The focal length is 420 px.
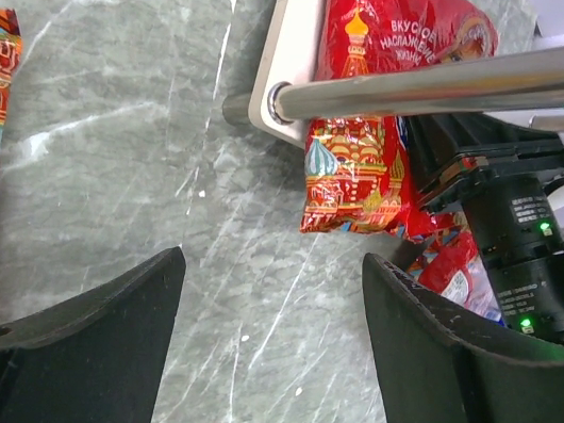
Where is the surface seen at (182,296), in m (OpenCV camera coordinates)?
(-0.080, 0.069, 0.337)

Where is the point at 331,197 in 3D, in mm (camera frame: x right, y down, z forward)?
(34, -9, 285)

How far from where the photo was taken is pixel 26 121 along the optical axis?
25.2 centimetres

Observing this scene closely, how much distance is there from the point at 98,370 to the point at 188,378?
289 mm

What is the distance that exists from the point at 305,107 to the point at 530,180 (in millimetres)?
168

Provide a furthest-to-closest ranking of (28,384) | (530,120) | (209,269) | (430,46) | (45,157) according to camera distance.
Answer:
(530,120), (209,269), (430,46), (45,157), (28,384)

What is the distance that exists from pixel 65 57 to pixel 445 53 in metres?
0.275

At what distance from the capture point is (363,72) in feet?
0.923

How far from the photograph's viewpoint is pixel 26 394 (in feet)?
0.206

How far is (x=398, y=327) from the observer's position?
0.101 metres

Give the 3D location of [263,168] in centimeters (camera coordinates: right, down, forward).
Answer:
(-1.7, -3.8, 37.5)

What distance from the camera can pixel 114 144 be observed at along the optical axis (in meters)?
0.288

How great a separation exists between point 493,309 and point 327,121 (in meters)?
0.479

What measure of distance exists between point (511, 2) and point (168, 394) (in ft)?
2.413

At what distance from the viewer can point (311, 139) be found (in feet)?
0.933

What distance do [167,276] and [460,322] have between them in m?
0.088

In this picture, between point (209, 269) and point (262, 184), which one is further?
point (262, 184)

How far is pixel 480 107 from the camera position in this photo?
0.619 ft

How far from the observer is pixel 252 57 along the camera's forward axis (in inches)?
13.85

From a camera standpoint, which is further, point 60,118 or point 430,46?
point 430,46

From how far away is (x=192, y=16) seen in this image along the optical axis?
0.312m

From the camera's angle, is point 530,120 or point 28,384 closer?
point 28,384

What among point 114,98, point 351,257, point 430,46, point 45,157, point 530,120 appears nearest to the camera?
point 45,157
